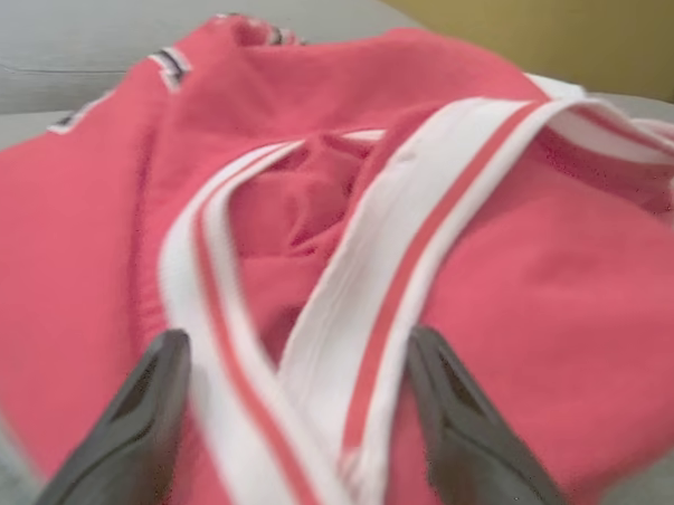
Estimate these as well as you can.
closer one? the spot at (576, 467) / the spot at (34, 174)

The spot at (576, 467)

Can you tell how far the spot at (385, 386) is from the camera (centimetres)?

Approximately 9.6 centimetres

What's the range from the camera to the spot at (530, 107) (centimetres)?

Approximately 12.4 centimetres

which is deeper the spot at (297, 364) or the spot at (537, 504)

The spot at (297, 364)

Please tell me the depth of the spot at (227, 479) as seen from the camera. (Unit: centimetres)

Approximately 8.4 centimetres

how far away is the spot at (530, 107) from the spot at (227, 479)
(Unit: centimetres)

Approximately 9.8 centimetres

